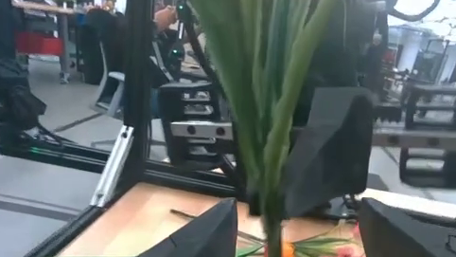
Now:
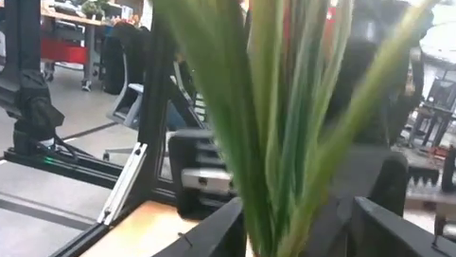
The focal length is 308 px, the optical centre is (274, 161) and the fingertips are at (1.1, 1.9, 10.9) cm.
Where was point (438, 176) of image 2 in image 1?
[401, 115]
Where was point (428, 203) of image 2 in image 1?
[392, 138]
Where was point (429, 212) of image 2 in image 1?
[394, 147]
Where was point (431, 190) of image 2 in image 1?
[395, 126]
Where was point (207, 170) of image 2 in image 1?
[195, 120]
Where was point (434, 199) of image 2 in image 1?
[397, 134]
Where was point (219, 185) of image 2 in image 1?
[206, 132]
